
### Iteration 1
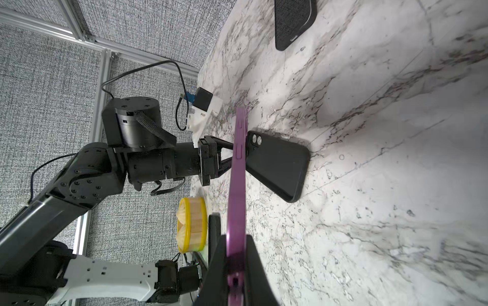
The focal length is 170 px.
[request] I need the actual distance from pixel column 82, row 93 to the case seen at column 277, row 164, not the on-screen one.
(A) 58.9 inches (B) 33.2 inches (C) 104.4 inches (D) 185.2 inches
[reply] (B) 33.2 inches

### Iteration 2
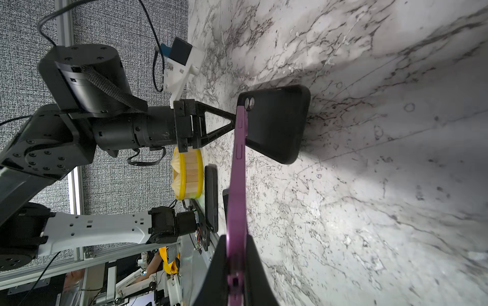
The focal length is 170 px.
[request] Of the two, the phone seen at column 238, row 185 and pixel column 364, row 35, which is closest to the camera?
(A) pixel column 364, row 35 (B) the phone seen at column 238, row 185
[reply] (B) the phone seen at column 238, row 185
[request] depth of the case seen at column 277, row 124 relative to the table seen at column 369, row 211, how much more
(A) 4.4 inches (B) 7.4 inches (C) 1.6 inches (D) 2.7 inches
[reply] (D) 2.7 inches
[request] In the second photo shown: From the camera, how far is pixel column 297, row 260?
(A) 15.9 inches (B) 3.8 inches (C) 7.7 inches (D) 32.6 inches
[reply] (C) 7.7 inches

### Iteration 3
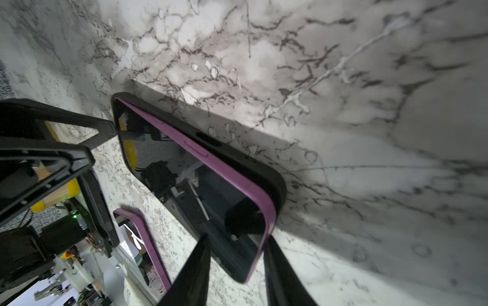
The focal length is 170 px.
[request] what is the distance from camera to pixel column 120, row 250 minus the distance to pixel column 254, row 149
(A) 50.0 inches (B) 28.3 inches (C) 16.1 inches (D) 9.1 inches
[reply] (D) 9.1 inches
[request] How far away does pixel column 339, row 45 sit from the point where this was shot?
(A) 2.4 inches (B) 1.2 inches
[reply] (A) 2.4 inches
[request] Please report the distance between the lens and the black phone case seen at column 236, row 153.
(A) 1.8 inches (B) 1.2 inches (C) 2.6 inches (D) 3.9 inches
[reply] (D) 3.9 inches
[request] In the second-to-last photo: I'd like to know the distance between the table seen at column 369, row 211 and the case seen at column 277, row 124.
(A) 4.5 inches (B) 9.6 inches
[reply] (A) 4.5 inches
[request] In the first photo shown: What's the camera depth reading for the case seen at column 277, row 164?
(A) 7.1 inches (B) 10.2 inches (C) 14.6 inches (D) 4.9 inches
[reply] (B) 10.2 inches
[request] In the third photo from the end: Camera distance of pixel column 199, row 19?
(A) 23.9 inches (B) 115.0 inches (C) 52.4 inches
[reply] (A) 23.9 inches
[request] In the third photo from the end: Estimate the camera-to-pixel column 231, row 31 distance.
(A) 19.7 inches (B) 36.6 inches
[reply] (A) 19.7 inches
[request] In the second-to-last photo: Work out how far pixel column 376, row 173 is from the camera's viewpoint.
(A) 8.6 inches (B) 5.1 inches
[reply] (B) 5.1 inches
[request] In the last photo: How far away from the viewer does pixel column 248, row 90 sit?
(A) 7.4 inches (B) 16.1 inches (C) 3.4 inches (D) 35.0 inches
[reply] (C) 3.4 inches
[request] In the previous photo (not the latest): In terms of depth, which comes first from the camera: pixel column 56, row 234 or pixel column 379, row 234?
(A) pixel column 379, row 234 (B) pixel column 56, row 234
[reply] (A) pixel column 379, row 234
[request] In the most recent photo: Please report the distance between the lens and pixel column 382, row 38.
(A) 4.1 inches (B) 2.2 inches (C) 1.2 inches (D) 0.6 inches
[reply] (B) 2.2 inches
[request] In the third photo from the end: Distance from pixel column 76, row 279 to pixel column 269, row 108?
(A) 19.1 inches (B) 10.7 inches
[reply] (A) 19.1 inches
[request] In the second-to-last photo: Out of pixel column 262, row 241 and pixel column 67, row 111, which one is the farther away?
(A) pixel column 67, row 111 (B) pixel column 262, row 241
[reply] (B) pixel column 262, row 241
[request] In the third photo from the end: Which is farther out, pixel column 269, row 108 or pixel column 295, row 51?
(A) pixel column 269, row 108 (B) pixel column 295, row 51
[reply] (A) pixel column 269, row 108
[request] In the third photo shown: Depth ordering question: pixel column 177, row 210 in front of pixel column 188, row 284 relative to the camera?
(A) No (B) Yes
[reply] (A) No
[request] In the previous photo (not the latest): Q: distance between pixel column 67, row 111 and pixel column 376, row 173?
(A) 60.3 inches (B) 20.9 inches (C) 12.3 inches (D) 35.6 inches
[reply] (C) 12.3 inches
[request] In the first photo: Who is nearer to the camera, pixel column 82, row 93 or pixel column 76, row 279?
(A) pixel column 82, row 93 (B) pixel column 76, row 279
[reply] (B) pixel column 76, row 279
